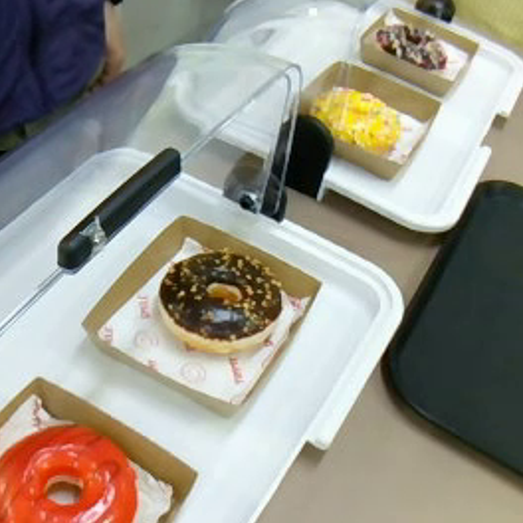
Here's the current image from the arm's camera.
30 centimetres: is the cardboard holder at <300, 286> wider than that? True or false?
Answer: False
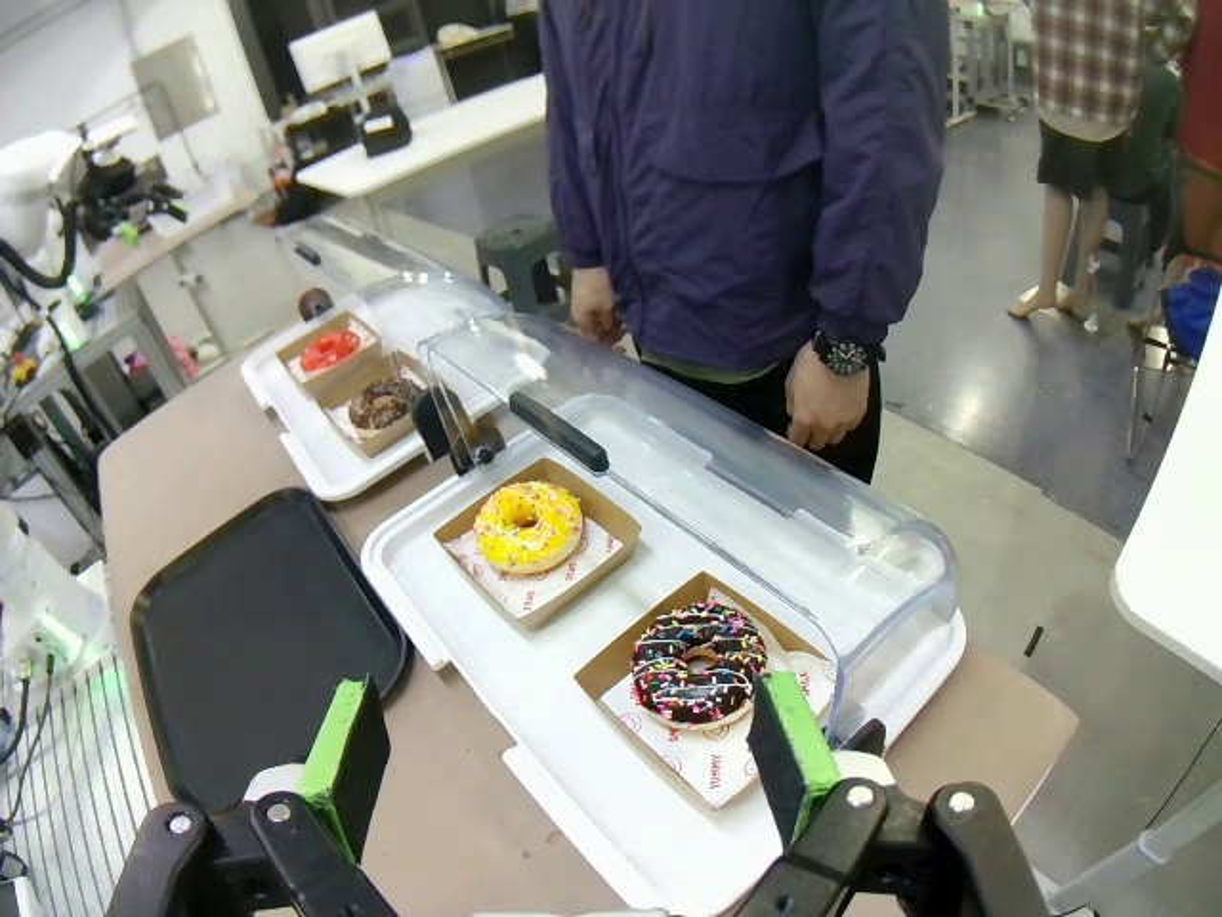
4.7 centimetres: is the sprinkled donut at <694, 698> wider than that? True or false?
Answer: True
